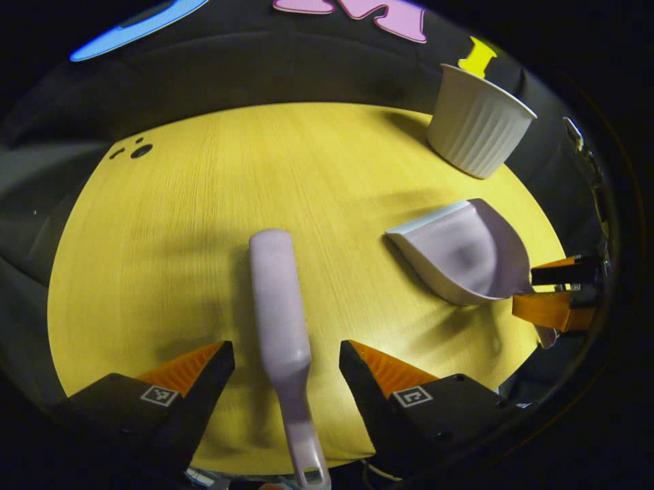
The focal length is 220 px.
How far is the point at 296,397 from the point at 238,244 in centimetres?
17.2

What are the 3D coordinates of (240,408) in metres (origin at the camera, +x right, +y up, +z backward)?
(-0.064, -0.161, -0.125)

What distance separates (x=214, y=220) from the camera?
0.223 metres

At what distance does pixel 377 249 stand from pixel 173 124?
0.555 metres

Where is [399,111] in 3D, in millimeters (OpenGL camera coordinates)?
(237, 434, -503)

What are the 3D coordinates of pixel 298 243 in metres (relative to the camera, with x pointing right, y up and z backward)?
(-0.030, 0.001, -0.223)

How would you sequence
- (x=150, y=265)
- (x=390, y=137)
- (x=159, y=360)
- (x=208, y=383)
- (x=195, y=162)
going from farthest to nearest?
1. (x=390, y=137)
2. (x=195, y=162)
3. (x=150, y=265)
4. (x=159, y=360)
5. (x=208, y=383)

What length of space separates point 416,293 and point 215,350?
195 millimetres

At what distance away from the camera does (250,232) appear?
222mm

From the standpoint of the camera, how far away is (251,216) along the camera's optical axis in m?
0.234

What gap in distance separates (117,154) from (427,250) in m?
0.648

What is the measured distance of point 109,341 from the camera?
120 millimetres

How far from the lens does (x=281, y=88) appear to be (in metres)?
0.372

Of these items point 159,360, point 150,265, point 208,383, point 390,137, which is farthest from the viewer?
point 390,137

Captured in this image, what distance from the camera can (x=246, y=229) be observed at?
223mm

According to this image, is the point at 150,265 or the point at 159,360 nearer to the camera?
the point at 159,360

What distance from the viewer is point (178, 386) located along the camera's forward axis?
2.40 inches

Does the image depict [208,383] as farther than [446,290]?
No

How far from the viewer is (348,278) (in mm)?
211

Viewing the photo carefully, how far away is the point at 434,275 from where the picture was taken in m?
0.204

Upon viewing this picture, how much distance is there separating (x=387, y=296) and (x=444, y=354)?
0.336 ft

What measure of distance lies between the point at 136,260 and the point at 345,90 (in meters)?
0.587

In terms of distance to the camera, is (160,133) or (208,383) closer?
(208,383)
